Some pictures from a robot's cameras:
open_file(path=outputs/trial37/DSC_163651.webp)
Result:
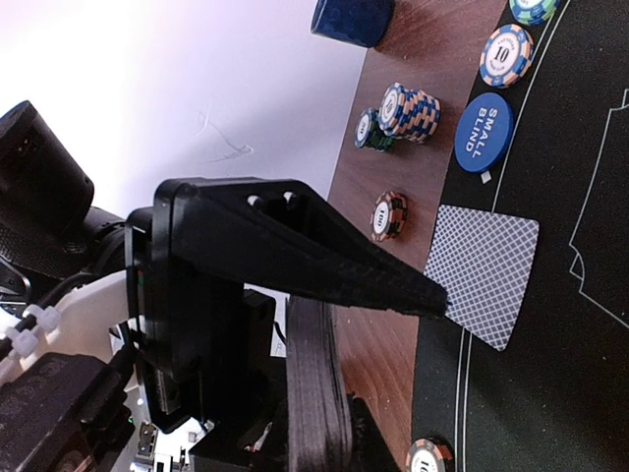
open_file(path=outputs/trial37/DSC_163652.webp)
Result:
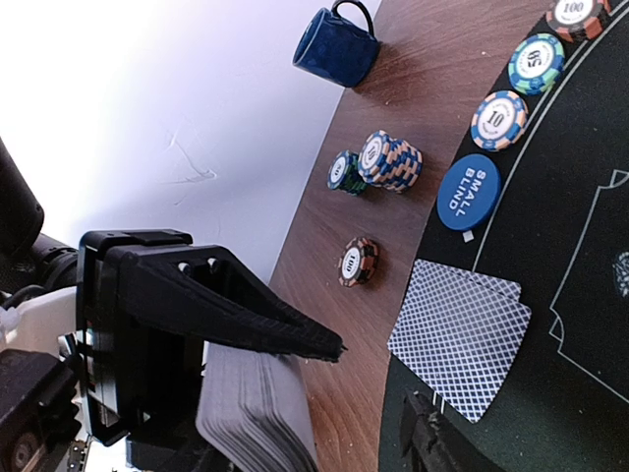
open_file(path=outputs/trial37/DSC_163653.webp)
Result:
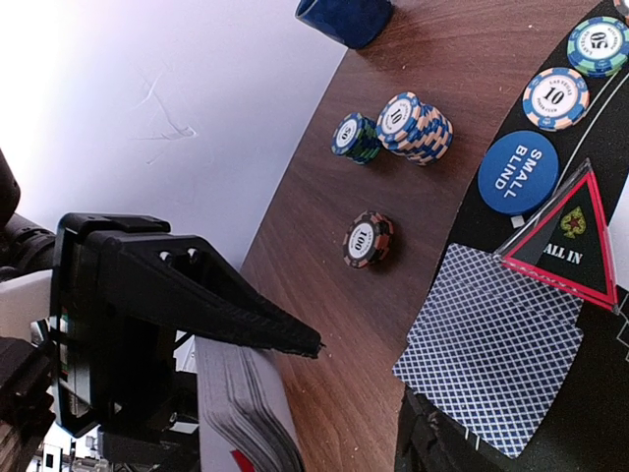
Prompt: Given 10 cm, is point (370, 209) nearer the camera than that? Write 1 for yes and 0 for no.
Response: 0

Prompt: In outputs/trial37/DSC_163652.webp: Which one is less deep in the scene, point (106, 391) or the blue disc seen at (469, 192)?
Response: Pretty sure it's point (106, 391).

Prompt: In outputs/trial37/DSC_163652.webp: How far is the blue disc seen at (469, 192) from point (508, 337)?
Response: That's roughly 8.8 cm.

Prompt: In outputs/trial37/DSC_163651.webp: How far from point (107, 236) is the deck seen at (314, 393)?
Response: Somewhere around 12.6 cm.

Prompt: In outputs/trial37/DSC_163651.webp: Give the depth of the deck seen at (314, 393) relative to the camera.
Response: That's 7.8 cm.

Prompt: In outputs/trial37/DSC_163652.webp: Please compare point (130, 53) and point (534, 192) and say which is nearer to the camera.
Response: Point (534, 192) is nearer.

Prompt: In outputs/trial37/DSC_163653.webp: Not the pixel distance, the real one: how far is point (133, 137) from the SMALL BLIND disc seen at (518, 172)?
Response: Estimated: 45.6 cm.

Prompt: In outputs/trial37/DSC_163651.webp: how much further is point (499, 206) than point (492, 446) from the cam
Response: The gap is 3.4 cm.

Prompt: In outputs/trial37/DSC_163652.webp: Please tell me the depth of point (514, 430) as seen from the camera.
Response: Roughly 11.3 cm from the viewpoint.

